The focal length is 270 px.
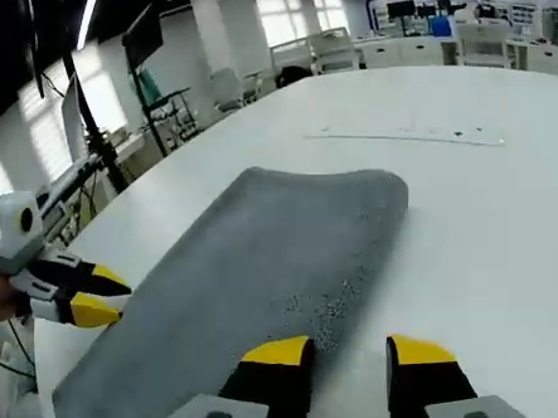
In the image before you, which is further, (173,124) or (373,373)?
(173,124)

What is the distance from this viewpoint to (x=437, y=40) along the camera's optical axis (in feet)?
5.658

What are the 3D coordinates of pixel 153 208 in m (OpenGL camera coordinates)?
(-0.216, 0.003, -0.418)

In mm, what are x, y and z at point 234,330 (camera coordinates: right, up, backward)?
(-27, -67, -138)

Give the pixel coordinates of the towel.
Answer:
[255,278]

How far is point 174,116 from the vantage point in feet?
6.858

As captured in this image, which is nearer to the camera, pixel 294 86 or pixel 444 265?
pixel 444 265

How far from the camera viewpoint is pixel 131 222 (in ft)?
1.362

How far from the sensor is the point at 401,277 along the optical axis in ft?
0.496

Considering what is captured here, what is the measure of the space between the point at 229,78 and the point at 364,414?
3.587 metres

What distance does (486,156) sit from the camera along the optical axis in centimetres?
21.3

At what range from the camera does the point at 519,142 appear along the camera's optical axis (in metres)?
0.210

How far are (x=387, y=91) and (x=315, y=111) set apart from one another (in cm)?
16.9

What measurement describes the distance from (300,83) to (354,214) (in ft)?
2.903

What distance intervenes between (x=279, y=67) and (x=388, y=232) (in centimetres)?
295.4

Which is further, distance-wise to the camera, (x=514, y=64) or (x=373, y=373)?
(x=514, y=64)

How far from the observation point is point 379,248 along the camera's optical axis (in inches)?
5.93

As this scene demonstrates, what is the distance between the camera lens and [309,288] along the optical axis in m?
0.143
